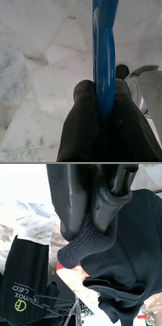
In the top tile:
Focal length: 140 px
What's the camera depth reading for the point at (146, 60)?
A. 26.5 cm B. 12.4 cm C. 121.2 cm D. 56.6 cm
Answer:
D
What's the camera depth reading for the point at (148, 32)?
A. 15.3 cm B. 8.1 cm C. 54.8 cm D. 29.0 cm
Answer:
C
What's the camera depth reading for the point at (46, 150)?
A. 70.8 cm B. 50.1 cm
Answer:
A
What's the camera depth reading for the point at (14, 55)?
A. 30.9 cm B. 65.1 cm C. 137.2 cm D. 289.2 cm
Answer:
B
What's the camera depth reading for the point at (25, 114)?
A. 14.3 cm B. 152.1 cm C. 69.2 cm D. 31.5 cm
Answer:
C
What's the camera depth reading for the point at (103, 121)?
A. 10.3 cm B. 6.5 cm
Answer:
B
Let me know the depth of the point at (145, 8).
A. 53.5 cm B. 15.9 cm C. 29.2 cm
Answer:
A
